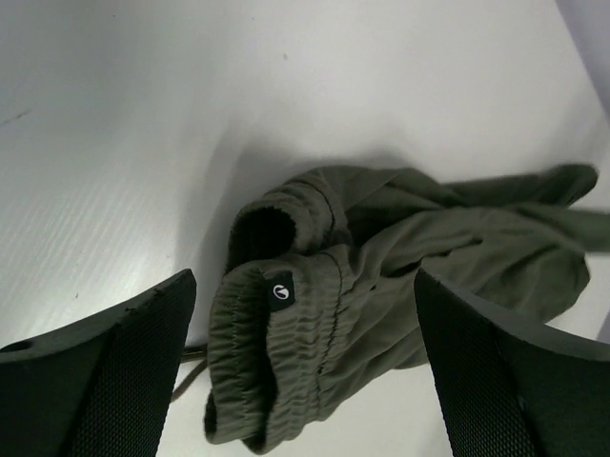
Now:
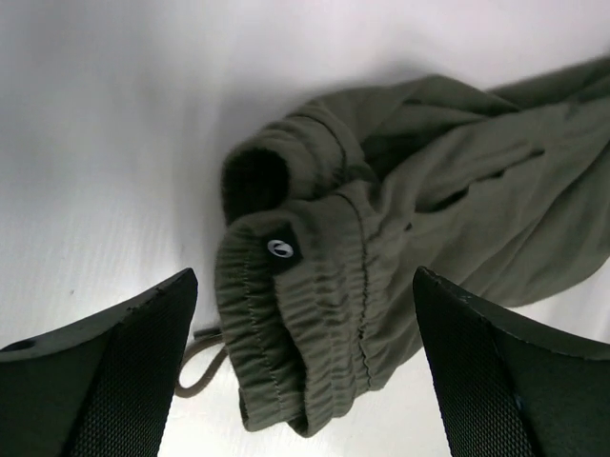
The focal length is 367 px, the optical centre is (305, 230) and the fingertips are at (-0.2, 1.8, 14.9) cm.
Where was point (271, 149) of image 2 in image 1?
[284, 211]
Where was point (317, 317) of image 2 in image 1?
[293, 350]
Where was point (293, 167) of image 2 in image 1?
[299, 228]
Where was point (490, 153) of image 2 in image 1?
[441, 236]
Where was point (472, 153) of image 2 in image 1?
[428, 234]
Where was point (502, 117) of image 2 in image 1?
[454, 209]
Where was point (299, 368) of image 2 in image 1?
[267, 392]
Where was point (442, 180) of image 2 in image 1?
[402, 252]
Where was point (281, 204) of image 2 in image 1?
[281, 255]
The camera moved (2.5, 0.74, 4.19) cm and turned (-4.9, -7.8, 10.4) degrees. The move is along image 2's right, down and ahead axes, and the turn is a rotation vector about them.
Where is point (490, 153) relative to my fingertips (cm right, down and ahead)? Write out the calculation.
Same point in image 1: (441, 236)
Lens distortion: small
Without the rotation = (441, 236) rotated by (4.9, 7.8, -10.4) degrees = (498, 173)
Shift in y = 173 - 153 = 20 px
Pixels from centre = 173 - 230 = -57 px
Depth = (focal length * move down - pixels from centre * move ahead) / shift = (367 * 0.74 - (-57) * 4.19) / 20 = (271.58 - (-238.83)) / 20 = 510.41 / 20 = 25.5 cm
Right of the camera: about 13.0 cm
Down from the camera: about -5.4 cm
From the fingertips = (right, down, depth) - fingertips = (13.0, -5.4, 25.5) - (-0.2, 1.8, 14.9) = (13.2, -7.2, 10.6) cm
If I closed now, would that point be between the fingertips? no
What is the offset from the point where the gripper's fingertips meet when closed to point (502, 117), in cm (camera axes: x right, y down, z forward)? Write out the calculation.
Same point in image 1: (454, 209)
Lens distortion: small
Without the rotation = (454, 209) rotated by (4.9, 7.8, -10.4) degrees = (508, 141)
Shift in y = 141 - 117 = 24 px
Pixels from centre = 141 - 230 = -89 px
Depth = (focal length * move down - pixels from centre * move ahead) / shift = (367 * 0.74 - (-89) * 4.19) / 24 = (271.58 - (-372.91)) / 24 = 644.49 / 24 = 26.9 cm
Right of the camera: about 14.8 cm
Down from the camera: about -8.4 cm
From the fingertips = (right, down, depth) - fingertips = (14.8, -8.4, 26.9) - (-0.2, 1.8, 14.9) = (15.0, -10.2, 12.0) cm
If I closed now, would that point be between the fingertips? no
